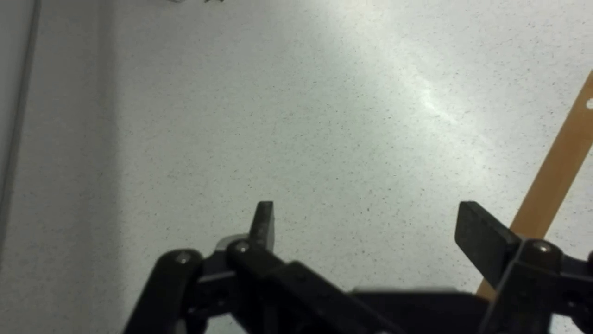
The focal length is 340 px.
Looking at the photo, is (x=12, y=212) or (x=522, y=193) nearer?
(x=522, y=193)

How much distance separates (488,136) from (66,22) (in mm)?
627

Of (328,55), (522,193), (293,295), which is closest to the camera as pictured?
(293,295)

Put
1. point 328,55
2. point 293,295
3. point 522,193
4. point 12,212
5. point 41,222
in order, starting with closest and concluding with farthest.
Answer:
point 293,295
point 522,193
point 12,212
point 41,222
point 328,55

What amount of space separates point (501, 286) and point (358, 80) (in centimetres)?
33.9

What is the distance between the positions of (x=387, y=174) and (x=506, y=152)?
10.9cm

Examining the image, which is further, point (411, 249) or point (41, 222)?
point (41, 222)

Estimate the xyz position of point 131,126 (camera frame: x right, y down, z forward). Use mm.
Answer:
(-233, -58, 476)

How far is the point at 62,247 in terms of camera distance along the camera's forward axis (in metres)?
0.363

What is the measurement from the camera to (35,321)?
312mm

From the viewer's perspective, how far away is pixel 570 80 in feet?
1.077

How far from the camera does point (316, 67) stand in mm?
428

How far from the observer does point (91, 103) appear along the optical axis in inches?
20.26

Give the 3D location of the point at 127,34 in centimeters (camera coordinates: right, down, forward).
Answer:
(-29.2, -22.9, 58.3)

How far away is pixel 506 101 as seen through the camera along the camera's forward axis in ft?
1.107

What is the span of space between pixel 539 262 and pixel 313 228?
0.793 ft

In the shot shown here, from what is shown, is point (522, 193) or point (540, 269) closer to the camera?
point (540, 269)

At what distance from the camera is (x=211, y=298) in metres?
0.113

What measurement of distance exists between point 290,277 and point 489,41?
1.278ft

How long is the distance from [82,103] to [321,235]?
408mm

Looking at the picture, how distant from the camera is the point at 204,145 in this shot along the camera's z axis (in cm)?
42.4

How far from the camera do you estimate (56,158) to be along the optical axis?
407 millimetres

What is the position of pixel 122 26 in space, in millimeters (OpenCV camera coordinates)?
(-308, -248, 598)
